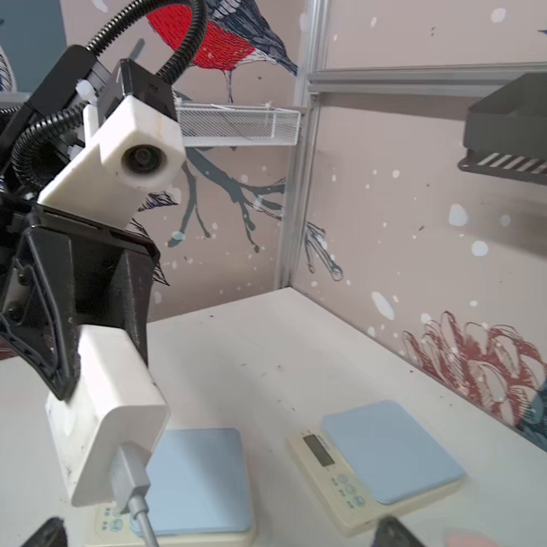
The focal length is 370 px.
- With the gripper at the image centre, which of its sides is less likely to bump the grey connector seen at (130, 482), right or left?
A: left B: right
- B
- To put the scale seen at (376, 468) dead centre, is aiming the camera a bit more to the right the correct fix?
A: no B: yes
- B
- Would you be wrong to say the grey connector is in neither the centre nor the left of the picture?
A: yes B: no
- A
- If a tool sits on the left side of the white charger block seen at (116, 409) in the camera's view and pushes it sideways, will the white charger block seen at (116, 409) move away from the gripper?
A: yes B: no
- B
